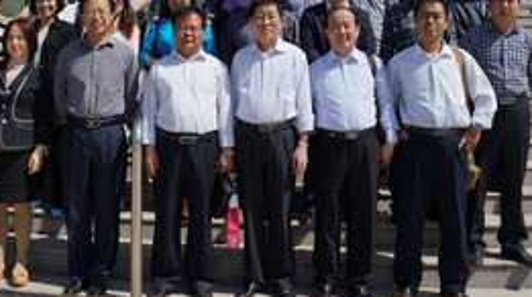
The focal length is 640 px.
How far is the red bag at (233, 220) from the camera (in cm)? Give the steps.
Edge pixels: (233, 192), (233, 248)
True size ≈ 33.1 cm
Size in the image = 248 - 192 = 56 px
Depth = focal length × true size / size in the image = 640 × 33.1 / 56 = 378.3 cm
